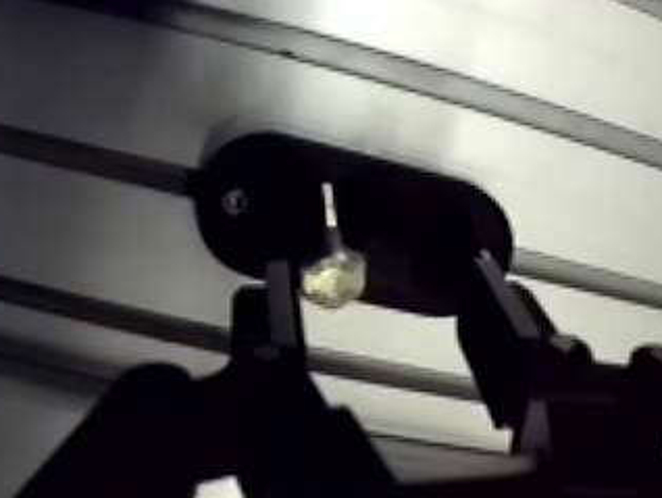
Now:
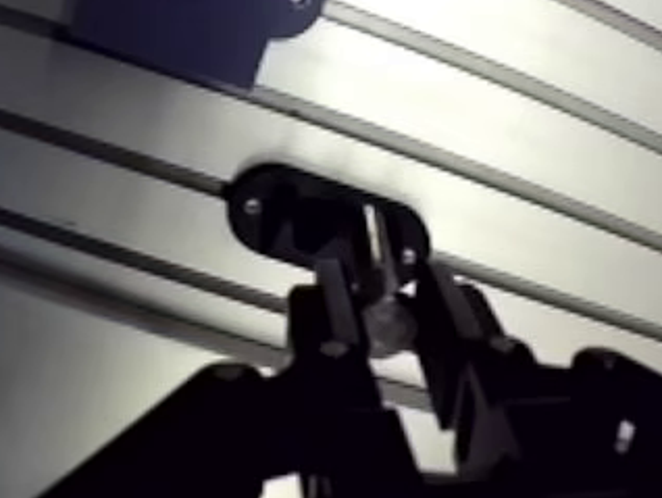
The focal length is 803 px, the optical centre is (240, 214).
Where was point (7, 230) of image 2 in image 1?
out of view
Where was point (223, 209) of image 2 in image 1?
[189, 212]
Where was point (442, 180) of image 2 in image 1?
[512, 138]
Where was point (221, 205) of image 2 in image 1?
[186, 205]
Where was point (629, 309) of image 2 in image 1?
out of view
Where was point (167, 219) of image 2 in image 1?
[104, 235]
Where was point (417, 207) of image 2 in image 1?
[484, 184]
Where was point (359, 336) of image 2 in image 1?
on the gripper
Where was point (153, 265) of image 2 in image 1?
[91, 309]
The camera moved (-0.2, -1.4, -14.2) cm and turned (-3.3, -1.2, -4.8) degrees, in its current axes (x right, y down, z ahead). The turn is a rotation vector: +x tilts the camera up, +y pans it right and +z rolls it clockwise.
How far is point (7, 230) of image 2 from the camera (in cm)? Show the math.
In image 1: out of view, so can't triangulate
Estimated depth ~ 40.1 cm
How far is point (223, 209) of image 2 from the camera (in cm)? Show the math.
In image 1: (189, 212)
Lens distortion: small
Without the rotation = (189, 212) rotated by (3.3, 1.2, 4.8) degrees = (208, 162)
Disparity in y = 162 - 209 = -47 px
Pixels from centre = 162 - 214 = -52 px
Depth = (focal length * move down - pixels from centre * move ahead) / disparity = (803 * (-1.4) - (-52) * (-14.2)) / (-47) = (-1124.2 - 738.4) / (-47) = -1862.6 / (-47) = 39.6 cm
